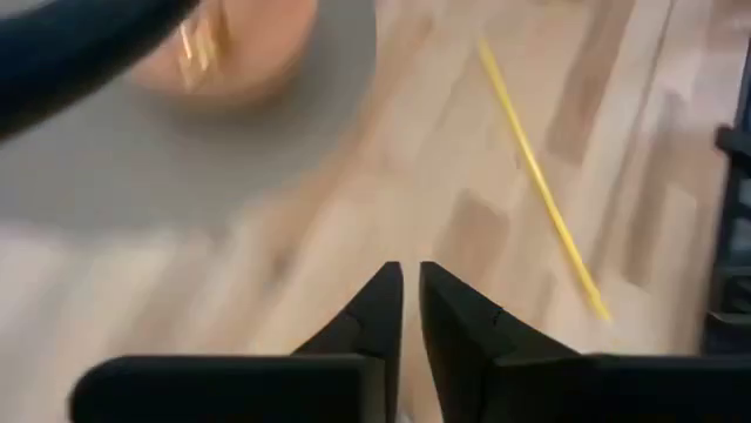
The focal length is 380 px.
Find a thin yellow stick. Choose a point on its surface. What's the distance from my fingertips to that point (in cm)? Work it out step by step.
Where the fingertips would meet: at (413, 282), depth ≈ 11.0 cm
Thin yellow stick: at (486, 53), depth ≈ 35.5 cm
Forward = object depth - fingertip depth = 35.5 - 11.0 = 24.5 cm
Right of the fingertips ≈ 9.1 cm
Down from the fingertips ≈ -17.1 cm
Total distance = sqrt(forward^2 + right^2 + down^2) = sqrt(24.5^2 + 9.1^2 + (-17.1)^2) = 31.2 cm
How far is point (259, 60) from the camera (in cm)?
23.5
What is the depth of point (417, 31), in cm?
34.4
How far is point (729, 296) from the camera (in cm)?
32.5
